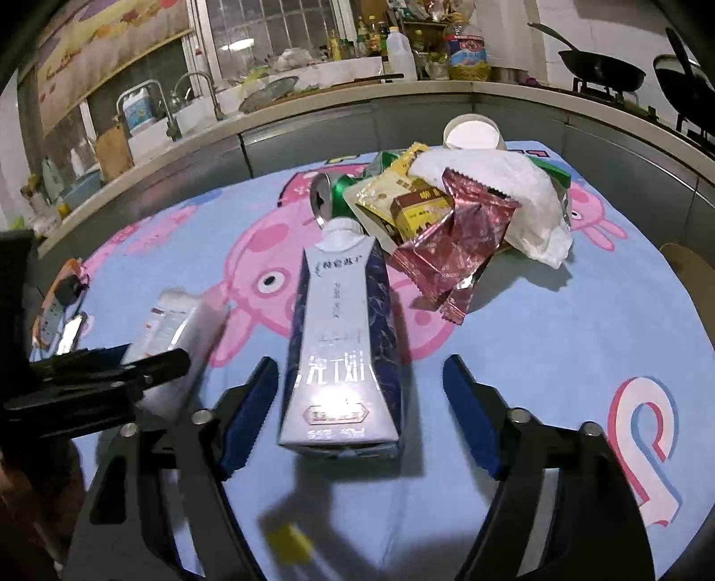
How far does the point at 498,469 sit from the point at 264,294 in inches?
7.78

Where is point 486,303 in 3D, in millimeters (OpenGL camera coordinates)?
(83, -8, -167)

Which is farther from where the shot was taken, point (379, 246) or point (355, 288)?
point (379, 246)

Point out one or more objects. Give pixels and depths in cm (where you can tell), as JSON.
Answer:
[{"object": "green can", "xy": [331, 197], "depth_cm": 21.5}, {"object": "steel counter", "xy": [313, 130], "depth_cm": 66.9}, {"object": "round stool", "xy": [688, 268]}, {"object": "paper cup", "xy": [474, 132], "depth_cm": 19.6}, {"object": "red foil wrapper", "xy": [456, 237], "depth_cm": 15.3}, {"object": "yellow packet", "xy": [384, 188], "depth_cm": 20.7}]

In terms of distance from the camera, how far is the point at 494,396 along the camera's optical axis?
0.082 m

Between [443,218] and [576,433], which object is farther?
[443,218]

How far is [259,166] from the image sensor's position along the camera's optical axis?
2.243 ft

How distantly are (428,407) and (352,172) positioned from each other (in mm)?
335

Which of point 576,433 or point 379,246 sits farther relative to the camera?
point 379,246

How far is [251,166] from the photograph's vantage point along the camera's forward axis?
677mm

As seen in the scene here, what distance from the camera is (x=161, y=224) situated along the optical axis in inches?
16.85

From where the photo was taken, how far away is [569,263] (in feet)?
0.567

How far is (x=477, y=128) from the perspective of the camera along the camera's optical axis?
0.195 meters

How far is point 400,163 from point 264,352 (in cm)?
18.7

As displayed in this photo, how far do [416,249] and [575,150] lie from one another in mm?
658

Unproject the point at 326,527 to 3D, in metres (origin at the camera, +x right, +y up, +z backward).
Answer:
(-0.016, -0.112, -0.094)

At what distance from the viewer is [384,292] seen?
132 millimetres

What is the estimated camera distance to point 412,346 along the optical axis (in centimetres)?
15.7
